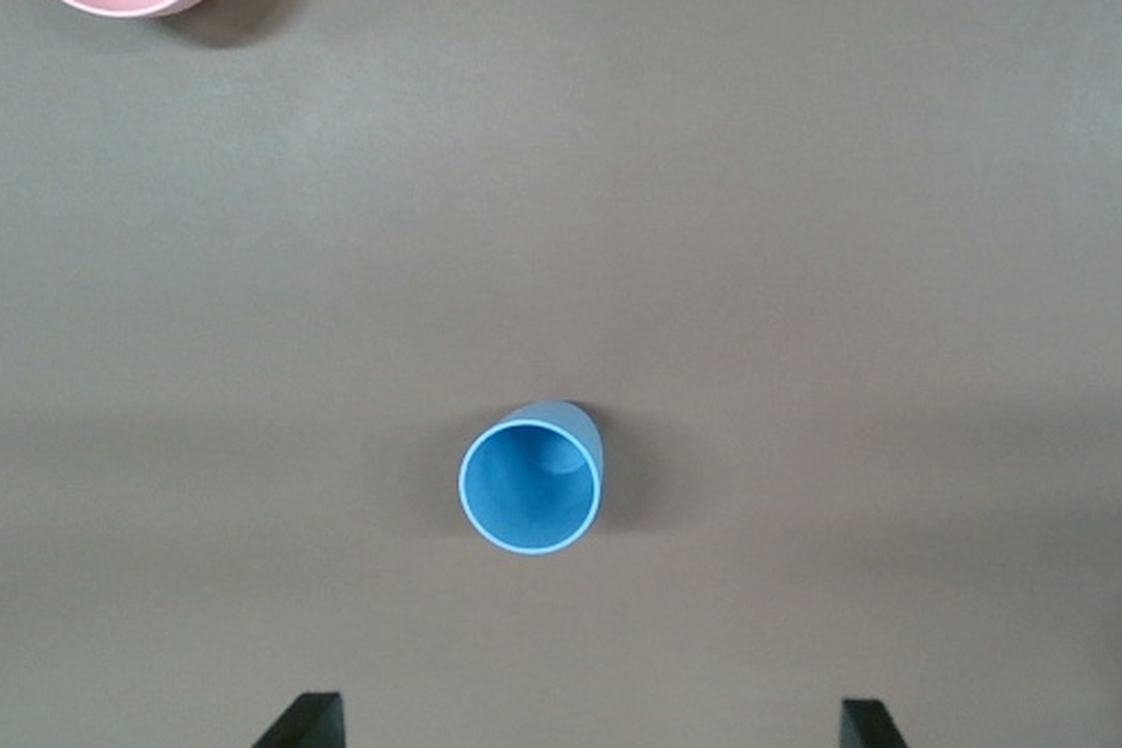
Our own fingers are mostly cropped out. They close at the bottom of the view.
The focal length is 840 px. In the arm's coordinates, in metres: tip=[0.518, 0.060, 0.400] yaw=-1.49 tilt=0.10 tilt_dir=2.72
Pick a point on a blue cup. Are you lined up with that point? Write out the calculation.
Blue cup: pixel (531, 472)
Spot straight below the gripper: (661, 381)
Offset right in the image ~ -0.084 m
Offset up in the image ~ -0.056 m
Image right, in the arm's axes = (cos(yaw), sin(yaw)) = (cos(-1.49), sin(-1.49)) = (0.081, -0.997)
Image up, in the arm's axes = (-sin(yaw), cos(yaw)) = (0.997, 0.081)
Move = offset right * image right + offset up * image up = -0.084 * (0.081, -0.997) + (-0.056) * (0.997, 0.081) = (-0.063, 0.079) m
Goal = tip + move = (0.518, 0.060) + (-0.063, 0.079) = (0.455, 0.139) m
Distance to move = sqrt((-0.063)**2 + 0.079**2) = 0.101 m
Lined up (within 0.02 m)? 0.101 >= 0.02, so no
